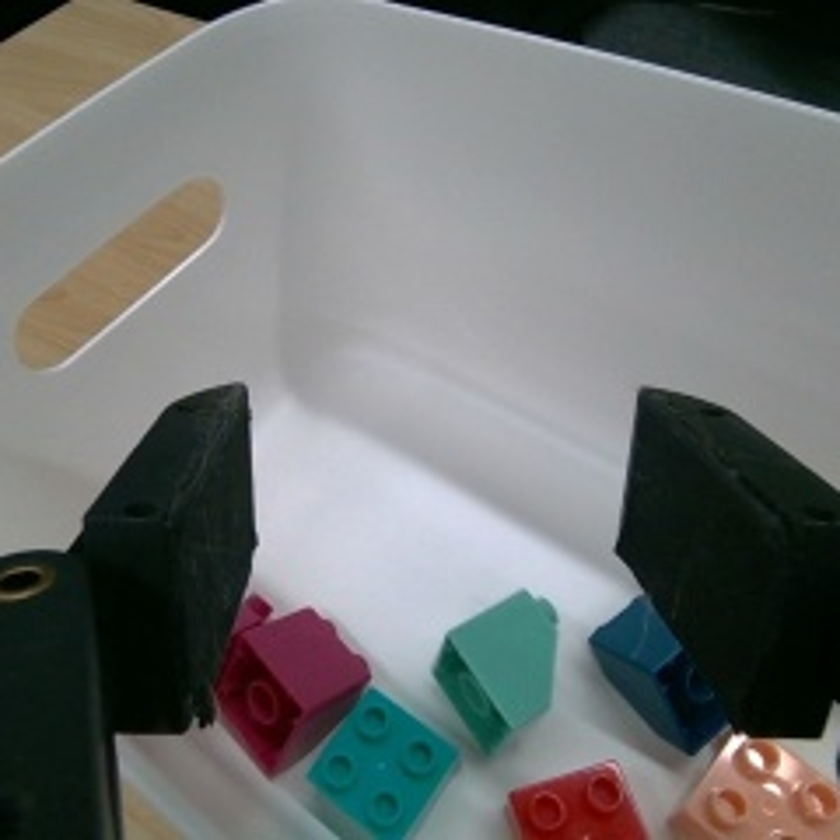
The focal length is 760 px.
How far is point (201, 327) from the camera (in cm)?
26.7
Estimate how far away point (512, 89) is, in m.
0.21
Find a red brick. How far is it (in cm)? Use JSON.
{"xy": [582, 806], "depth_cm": 19.8}
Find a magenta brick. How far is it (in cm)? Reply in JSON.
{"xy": [292, 680], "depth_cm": 21.9}
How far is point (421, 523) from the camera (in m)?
0.28
